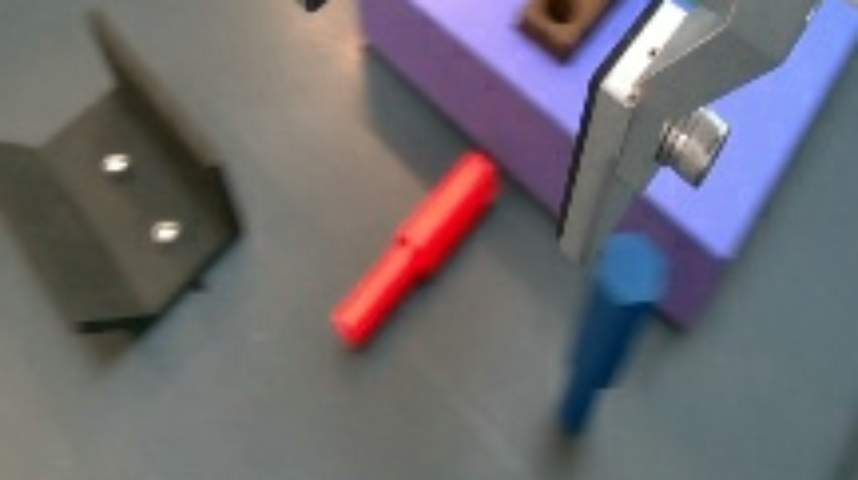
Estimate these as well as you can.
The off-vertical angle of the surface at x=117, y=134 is 89°.
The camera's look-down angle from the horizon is 57°.
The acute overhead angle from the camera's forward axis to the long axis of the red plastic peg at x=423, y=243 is 47°.
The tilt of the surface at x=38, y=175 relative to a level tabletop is 52°.
